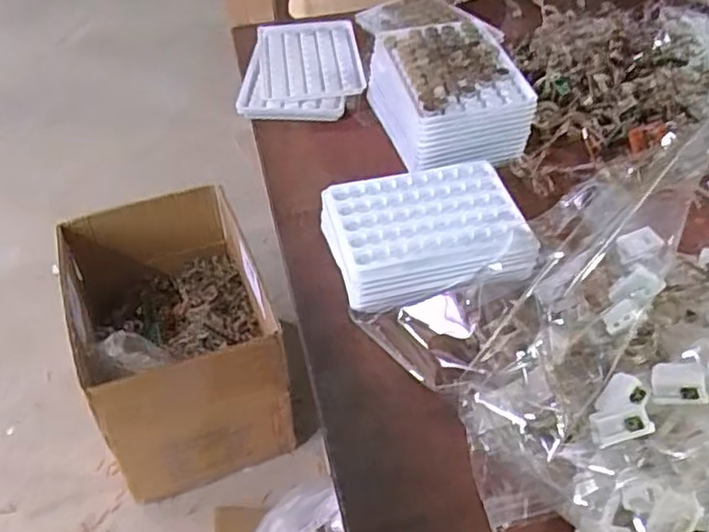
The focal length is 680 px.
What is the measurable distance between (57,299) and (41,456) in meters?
0.360

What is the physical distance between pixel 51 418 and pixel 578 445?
111.0 centimetres

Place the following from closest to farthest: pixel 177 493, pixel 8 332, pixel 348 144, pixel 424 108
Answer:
pixel 424 108 → pixel 348 144 → pixel 177 493 → pixel 8 332

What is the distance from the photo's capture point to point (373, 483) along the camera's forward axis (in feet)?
1.199

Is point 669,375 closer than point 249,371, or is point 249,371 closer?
point 669,375

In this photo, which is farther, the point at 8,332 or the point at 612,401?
the point at 8,332

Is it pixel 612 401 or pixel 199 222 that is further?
pixel 199 222

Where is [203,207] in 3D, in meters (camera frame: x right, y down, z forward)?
(-0.273, -0.105, 1.236)

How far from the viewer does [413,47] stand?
55.5 cm

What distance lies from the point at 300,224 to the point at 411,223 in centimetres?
10.0

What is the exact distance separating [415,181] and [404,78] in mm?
109

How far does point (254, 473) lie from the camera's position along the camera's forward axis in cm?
115.5

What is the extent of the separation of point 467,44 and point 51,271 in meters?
1.225

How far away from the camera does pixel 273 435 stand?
108.7 cm

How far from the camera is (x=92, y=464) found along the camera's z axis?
116.3 centimetres

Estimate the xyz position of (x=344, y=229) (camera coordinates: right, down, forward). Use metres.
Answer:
(-0.007, -0.025, 0.462)

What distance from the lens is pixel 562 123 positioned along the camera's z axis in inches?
21.83

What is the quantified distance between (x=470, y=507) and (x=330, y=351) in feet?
0.414

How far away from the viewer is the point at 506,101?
1.689 feet

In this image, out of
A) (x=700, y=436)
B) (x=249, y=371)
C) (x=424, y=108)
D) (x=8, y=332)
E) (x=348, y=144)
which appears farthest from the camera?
(x=8, y=332)

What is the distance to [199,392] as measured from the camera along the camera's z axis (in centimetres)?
96.2

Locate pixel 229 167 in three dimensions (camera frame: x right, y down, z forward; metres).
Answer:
(-0.315, -0.249, 1.714)

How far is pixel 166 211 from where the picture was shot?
123.2 centimetres
